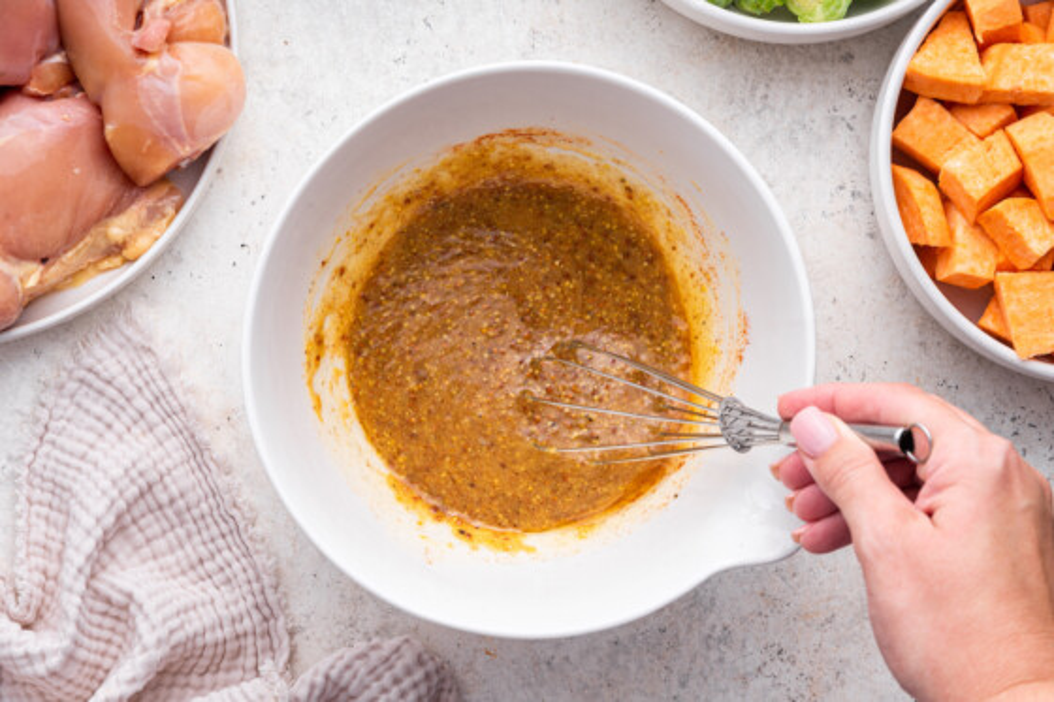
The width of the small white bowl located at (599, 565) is 21.9 centimetres.
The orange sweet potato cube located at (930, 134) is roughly 2.5 centimetres across.
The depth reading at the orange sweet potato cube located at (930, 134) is 61.4 centimetres.
